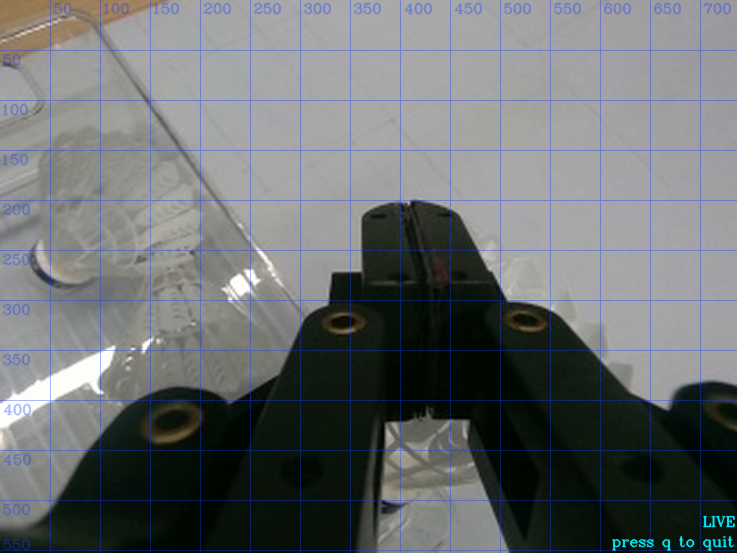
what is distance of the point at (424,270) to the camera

96 mm.

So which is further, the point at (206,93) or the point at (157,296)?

The point at (206,93).

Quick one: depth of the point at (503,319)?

81 mm.

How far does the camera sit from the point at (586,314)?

272 mm.

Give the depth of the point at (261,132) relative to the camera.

293 mm.

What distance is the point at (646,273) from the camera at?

286 mm.

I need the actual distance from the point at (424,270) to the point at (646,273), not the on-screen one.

242 mm.

